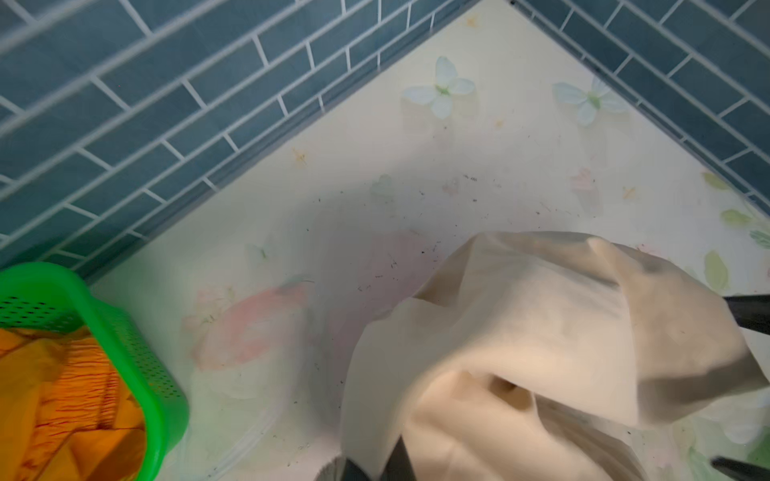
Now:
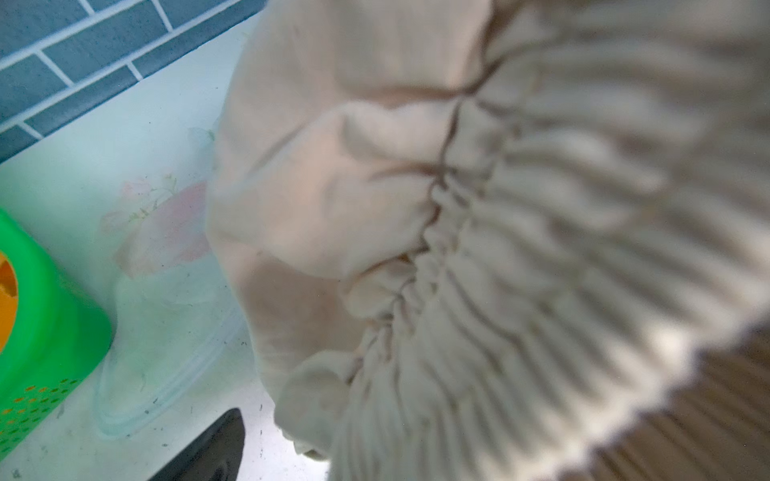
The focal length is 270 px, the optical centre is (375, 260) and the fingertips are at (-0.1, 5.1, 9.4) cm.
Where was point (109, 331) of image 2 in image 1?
[188, 412]
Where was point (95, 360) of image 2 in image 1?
[181, 435]
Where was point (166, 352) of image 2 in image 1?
[223, 433]
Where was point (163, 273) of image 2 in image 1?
[223, 371]
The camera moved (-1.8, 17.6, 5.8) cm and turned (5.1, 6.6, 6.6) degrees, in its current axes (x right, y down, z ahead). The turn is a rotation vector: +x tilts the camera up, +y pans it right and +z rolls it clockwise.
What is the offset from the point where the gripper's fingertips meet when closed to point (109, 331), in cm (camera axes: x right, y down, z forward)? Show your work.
Same point in image 1: (188, 412)
Lens distortion: small
Without the rotation = (188, 412) rotated by (-5.1, -6.6, -6.6) degrees = (147, 488)
Shift in y = 488 − 331 = 157 px
Pixels from centre = 488 − 260 = 228 px
Depth = (focal length × move down − pixels from centre × move ahead) / shift = (270 × 17.6 − 228 × 5.8) / 157 = (4752 − 1322.4) / 157 = 3429.6 / 157 = 21.8 cm
Right of the camera ≈ -21.5 cm
Down from the camera ≈ 5.3 cm
From the fingertips = (right, down, depth) − fingertips = (-21.5, 5.3, 21.8) − (-0.1, 5.1, 9.4) = (-21.4, 0.2, 12.4) cm
Between the fingers? no
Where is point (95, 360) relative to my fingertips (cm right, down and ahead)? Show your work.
Same point in image 1: (181, 435)
Lens distortion: small
Without the rotation = (181, 435) rotated by (-5.1, -6.6, -6.6) degrees = (140, 519)
Shift in y = 519 − 360 = 159 px
Pixels from centre = 519 − 260 = 259 px
Depth = (focal length × move down − pixels from centre × move ahead) / shift = (270 × 17.6 − 259 × 5.8) / 159 = (4752 − 1502.2) / 159 = 3249.8 / 159 = 20.4 cm
Right of the camera ≈ -21.2 cm
Down from the camera ≈ 7.0 cm
From the fingertips = (right, down, depth) − fingertips = (-21.2, 7.0, 20.4) − (-0.1, 5.1, 9.4) = (-21.1, 1.9, 11.0) cm
Between the fingers? no
